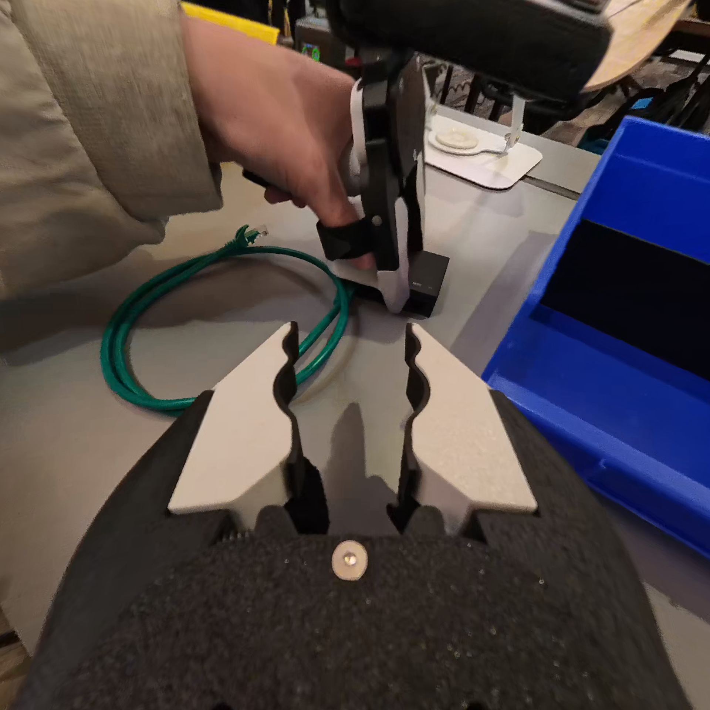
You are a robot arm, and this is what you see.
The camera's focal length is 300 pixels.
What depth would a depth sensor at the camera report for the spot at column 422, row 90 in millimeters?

178

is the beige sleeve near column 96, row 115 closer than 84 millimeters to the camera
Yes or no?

no

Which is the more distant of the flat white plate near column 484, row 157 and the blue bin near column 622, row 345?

flat white plate

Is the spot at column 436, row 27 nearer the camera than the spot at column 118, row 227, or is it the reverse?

spot at column 436, row 27

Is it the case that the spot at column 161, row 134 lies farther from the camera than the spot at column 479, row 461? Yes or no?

yes

